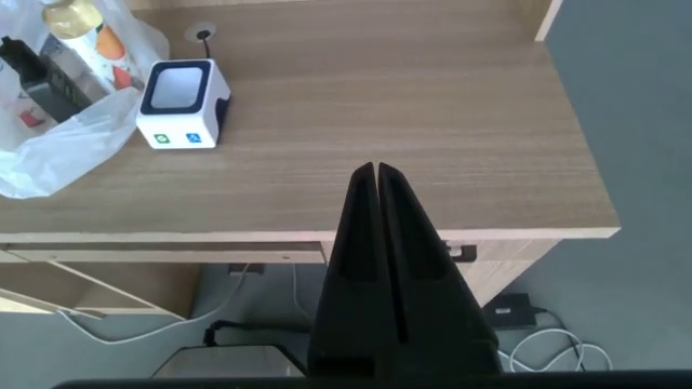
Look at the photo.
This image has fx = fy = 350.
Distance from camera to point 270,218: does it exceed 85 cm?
No.
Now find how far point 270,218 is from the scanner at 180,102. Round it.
Around 21 cm, point to point.
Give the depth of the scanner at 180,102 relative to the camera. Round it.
Roughly 47 cm.
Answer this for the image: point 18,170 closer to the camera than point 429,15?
Yes.
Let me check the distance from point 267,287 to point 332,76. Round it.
76 cm or so.
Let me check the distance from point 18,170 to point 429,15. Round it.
Approximately 67 cm.
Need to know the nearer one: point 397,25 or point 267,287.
Going with point 397,25.
